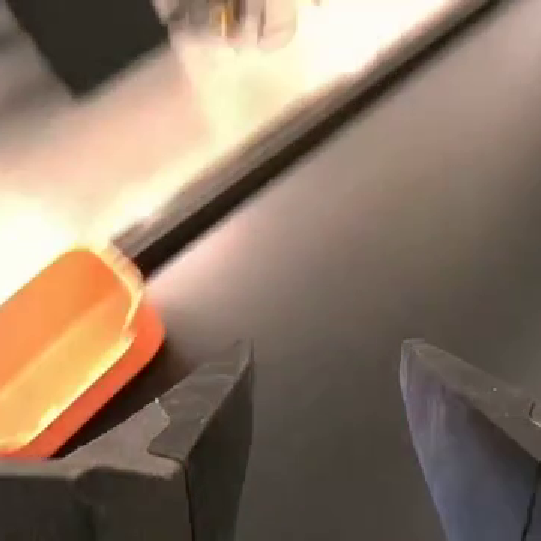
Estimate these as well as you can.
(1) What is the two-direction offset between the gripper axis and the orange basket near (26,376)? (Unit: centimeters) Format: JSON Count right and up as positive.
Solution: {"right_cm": -21.5, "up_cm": -15.0}
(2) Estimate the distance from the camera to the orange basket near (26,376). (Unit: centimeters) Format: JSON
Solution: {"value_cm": 38.1}
